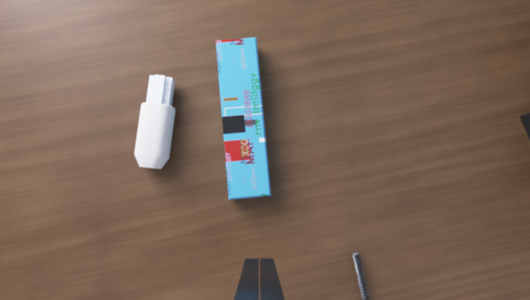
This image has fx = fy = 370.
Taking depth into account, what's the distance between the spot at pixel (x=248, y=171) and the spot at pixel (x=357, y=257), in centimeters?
about 7.3 cm
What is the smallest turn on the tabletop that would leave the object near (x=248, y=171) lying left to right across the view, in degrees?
about 85 deg
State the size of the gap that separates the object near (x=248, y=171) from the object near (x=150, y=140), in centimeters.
about 2.4 cm
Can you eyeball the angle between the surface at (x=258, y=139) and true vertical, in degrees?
about 90 deg
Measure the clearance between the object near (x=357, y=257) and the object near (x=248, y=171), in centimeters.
about 5.3 cm
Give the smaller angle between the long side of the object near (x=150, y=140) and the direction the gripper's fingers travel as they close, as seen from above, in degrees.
about 84 deg
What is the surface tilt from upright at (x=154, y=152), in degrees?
about 85 deg
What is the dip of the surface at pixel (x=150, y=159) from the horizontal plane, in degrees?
about 24 deg
